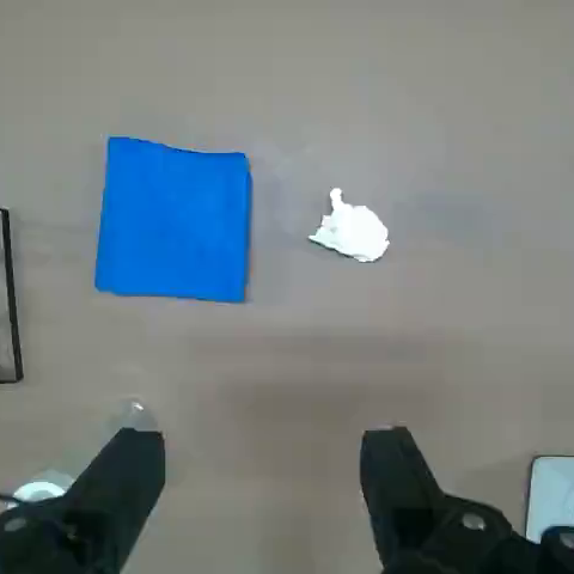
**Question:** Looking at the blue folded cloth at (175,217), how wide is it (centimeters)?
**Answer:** 18 centimetres

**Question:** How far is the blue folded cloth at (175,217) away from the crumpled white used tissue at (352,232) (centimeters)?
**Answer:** 22 centimetres

